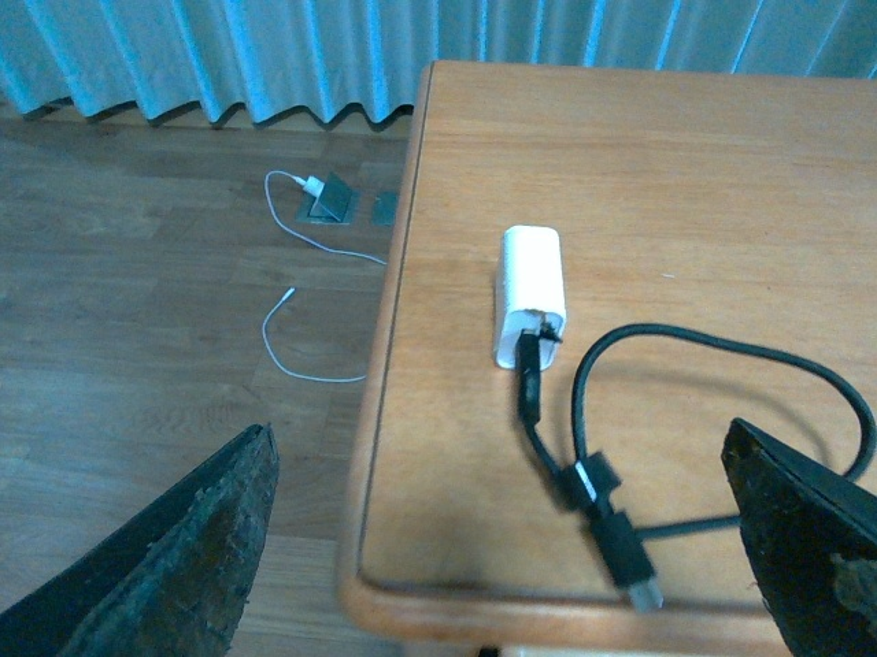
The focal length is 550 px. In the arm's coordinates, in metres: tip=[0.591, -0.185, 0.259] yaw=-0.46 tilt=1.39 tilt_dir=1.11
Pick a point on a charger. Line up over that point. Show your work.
Charger: at (530, 293)
Where the gripper would land: (449, 654)
Gap right in the picture ≈ 0.028 m
Gap up in the picture ≈ 0.105 m
Picture right, in the arm's axes = (cos(yaw), sin(yaw)) = (cos(-0.46), sin(-0.46)) = (0.896, -0.444)
Picture up, in the arm's axes = (-sin(yaw), cos(yaw)) = (0.444, 0.896)
Move = gap right · picture right + gap up · picture up = 0.028 · (0.896, -0.444) + 0.105 · (0.444, 0.896) = (0.072, 0.082) m
Target = tip + move = (0.591, -0.185) + (0.072, 0.082) = (0.663, -0.103) m
Distance to move = √(0.072² + 0.082²) = 0.109 m
Lined up to begin with (within 0.02 m)? 0.109 ≥ 0.02, so no
